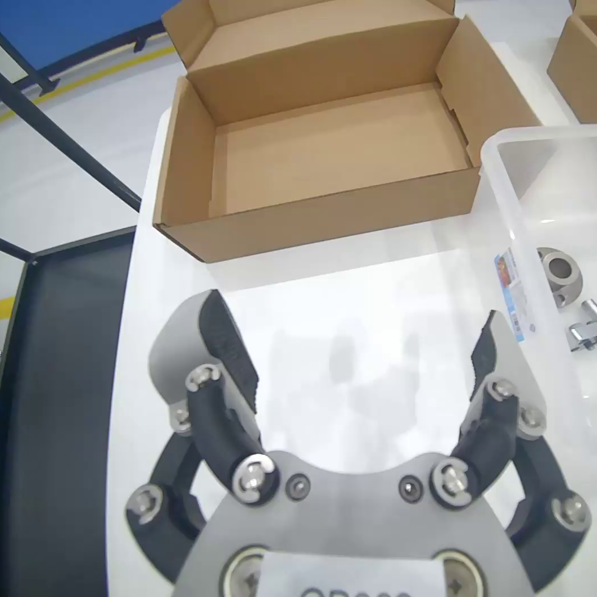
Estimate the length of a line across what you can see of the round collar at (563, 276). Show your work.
True size ~ 4.7 cm
Opposite edges: (554, 249), (573, 302)
Size in pixels = sqrt((573 - 554)**2 + (302 - 249)**2) = 56 px
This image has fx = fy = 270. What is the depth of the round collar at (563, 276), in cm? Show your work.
Distance from the camera = focal length * true size / size in pixels = 270 * 4.7 / 56 = 22.7 cm
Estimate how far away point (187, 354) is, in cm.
8.8
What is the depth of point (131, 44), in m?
1.36
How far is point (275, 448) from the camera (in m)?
0.20
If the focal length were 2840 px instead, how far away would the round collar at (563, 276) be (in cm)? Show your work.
Distance from the camera = focal length * true size / size in pixels = 2840 * 4.7 / 56 = 238.4 cm
